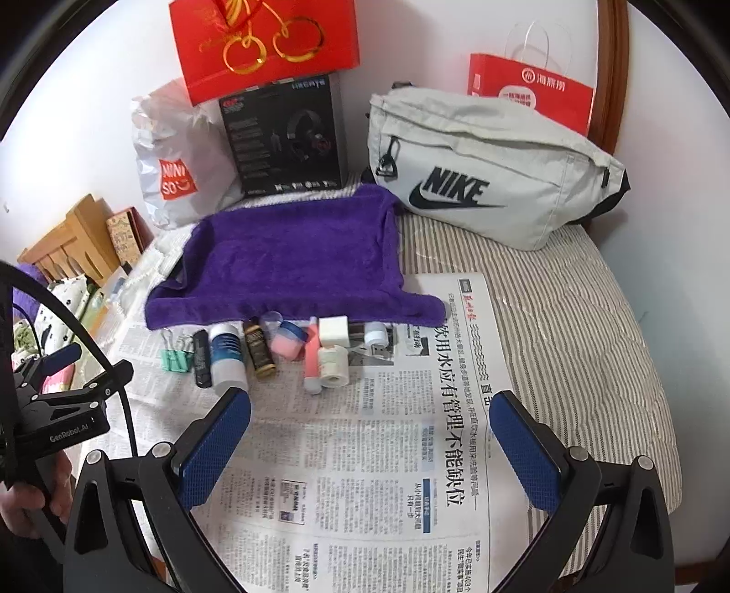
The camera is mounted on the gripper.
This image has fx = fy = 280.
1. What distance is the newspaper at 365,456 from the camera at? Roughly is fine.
8 inches
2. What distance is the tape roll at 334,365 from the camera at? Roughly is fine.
10 inches
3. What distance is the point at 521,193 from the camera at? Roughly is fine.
12 inches
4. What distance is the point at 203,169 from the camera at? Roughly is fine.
16 inches
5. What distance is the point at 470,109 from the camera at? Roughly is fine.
12 inches
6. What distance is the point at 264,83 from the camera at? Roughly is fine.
13 inches
